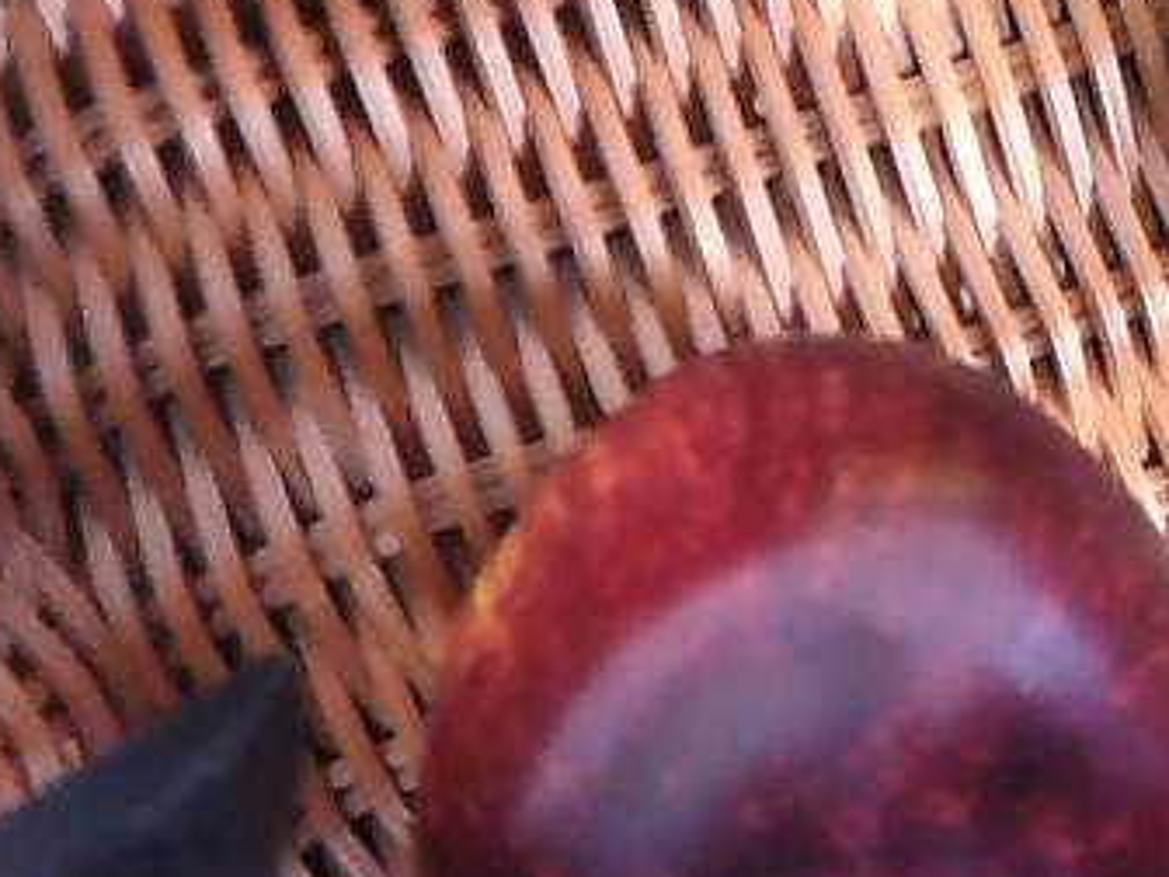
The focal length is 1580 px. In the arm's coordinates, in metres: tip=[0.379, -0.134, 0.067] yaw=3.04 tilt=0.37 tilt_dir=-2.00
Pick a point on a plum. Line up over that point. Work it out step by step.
Plum: pixel (843, 746)
Spot straight below the gripper: (832, 691)
Gap right in the picture: about -0.003 m
Gap up in the picture: about 0.003 m
Picture right, in the arm's axes = (cos(yaw), sin(yaw)) = (cos(3.04), sin(3.04)) = (-0.995, 0.101)
Picture up, in the arm's axes = (-sin(yaw), cos(yaw)) = (-0.101, -0.995)
Move = gap right * picture right + gap up * picture up = -0.003 * (-0.995, 0.101) + 0.003 * (-0.101, -0.995) = (0.003, -0.003) m
Goal = tip + move = (0.379, -0.134) + (0.003, -0.003) = (0.382, -0.137) m
Length of the move = sqrt(0.003^2 + (-0.003)^2) = 0.004 m
Lined up before the move (within 0.02 m)? 0.004 < 0.02, so yes
